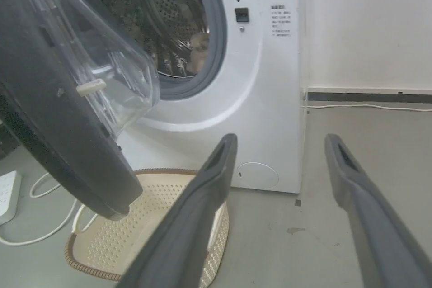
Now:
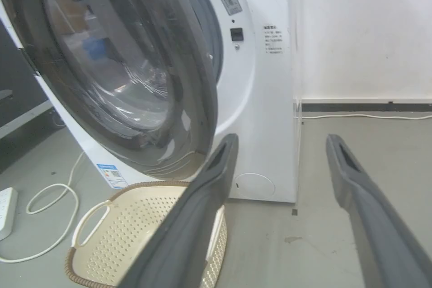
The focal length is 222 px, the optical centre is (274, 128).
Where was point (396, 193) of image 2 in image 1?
[403, 186]
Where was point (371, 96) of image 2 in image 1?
[380, 86]
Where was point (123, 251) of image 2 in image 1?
[124, 237]
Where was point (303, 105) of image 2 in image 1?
[310, 94]
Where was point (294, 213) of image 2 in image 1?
[298, 203]
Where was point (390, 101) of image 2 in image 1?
[400, 92]
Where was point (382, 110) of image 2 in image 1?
[391, 101]
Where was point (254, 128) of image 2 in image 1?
[258, 116]
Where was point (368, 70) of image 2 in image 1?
[379, 59]
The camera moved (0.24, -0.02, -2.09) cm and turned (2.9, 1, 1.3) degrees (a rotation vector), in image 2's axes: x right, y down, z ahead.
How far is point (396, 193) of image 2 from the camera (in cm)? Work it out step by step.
Same point in image 1: (403, 186)
Lens distortion: small
Corrected for the turn = (403, 186) rotated by (-2.9, -1, -1.3) degrees = (401, 195)
Disparity in x = 401 - 396 = 5 px, too small to triangulate
Depth by eye ≈ 66.4 cm
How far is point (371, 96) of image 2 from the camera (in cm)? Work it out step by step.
Same point in image 1: (380, 86)
Lens distortion: small
Corrected for the turn = (380, 86) rotated by (-2.9, -1, -1.3) degrees = (374, 96)
Disparity in x = 374 - 371 = 3 px, too small to triangulate
Depth by eye ≈ 98.2 cm
